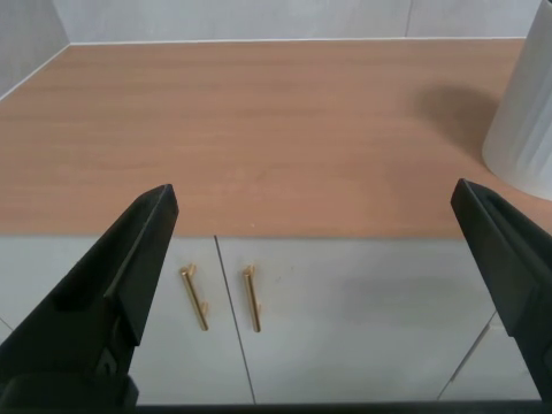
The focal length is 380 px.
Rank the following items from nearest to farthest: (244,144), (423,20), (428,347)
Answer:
(244,144)
(428,347)
(423,20)

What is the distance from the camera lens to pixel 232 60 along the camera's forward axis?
2.652ft

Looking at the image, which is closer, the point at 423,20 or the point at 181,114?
the point at 181,114

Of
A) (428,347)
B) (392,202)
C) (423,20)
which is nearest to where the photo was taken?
(392,202)

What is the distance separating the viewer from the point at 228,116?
0.625m

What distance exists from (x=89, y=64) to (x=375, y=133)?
0.627 meters

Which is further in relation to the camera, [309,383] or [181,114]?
[309,383]

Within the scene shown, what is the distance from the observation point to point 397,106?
0.638 meters

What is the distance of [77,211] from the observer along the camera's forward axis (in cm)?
46.7

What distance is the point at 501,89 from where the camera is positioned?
0.674 meters

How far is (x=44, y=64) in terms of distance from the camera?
818mm

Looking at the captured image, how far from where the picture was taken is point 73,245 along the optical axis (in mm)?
471

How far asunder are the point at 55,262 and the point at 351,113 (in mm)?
494

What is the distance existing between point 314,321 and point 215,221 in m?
0.279

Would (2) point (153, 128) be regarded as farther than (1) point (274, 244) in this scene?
Yes

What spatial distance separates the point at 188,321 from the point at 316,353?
25.3 cm

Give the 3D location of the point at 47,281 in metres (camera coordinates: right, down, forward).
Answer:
(-0.333, 0.109, 0.556)

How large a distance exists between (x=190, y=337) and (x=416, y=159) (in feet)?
1.618

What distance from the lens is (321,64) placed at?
776 mm

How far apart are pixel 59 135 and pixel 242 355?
19.99 inches

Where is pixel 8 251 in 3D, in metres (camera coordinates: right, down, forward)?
(-0.351, 0.058, 0.502)

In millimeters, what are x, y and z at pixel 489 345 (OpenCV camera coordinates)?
(388, 252, 660)

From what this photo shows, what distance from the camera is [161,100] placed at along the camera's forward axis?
67.4 cm
